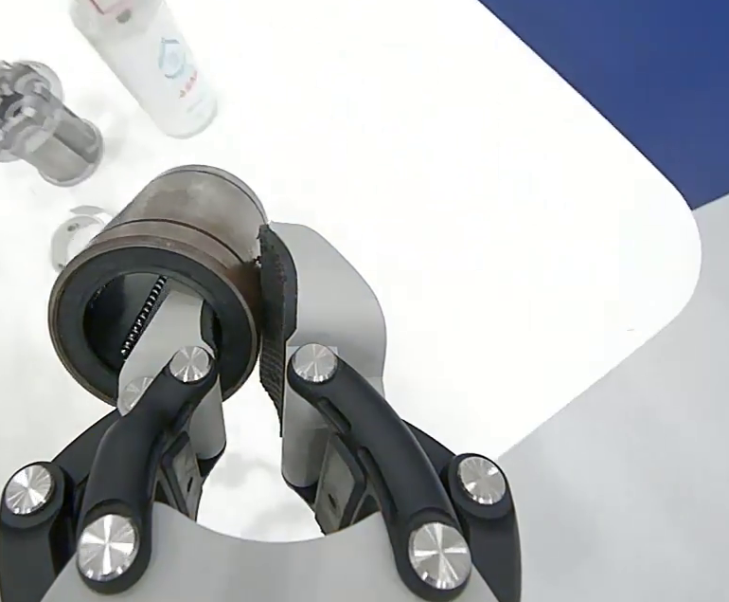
Input: Distance from camera: which is greater, the spot at (148, 29) or the spot at (85, 393)?
Output: spot at (85, 393)
Input: Say the depth of the tabletop at (373, 132). Use mm.
Output: 249
Input: the spot at (484, 95) or the spot at (102, 50) nearer to camera
Output: spot at (102, 50)
Input: Estimate the true distance between the spot at (102, 50) and the tabletop at (373, 132). Use mm.
Output: 142
